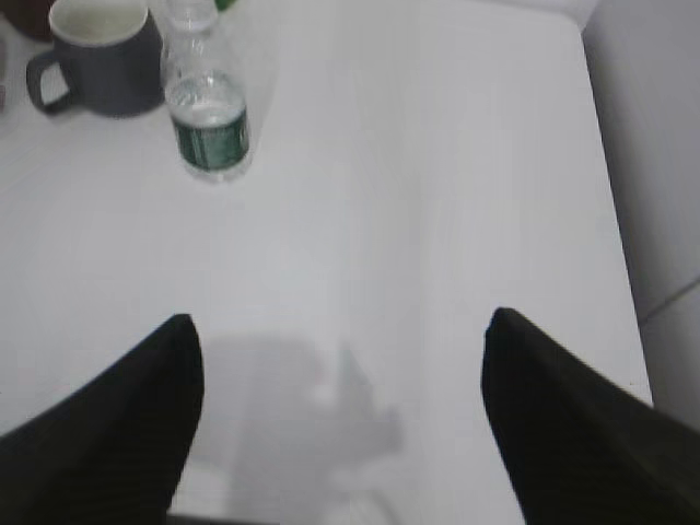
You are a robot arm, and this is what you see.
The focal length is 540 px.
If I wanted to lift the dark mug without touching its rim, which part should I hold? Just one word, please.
Handle

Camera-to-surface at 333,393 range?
39.0 centimeters

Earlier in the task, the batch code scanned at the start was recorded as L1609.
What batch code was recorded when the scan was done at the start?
L1609

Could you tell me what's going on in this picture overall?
A mostly empty, pale tabletop is seen from above, with a dark mug and a clear bottle with a green band near the far left. Two dark gripper fingers reach in from the bottom corners. The gripper isn't holding anything between its fingers.

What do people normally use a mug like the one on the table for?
Drinking hot beverages

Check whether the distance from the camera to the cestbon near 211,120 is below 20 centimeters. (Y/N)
N

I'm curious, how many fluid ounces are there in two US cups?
There are 16 US fluid ounces in two US cups.

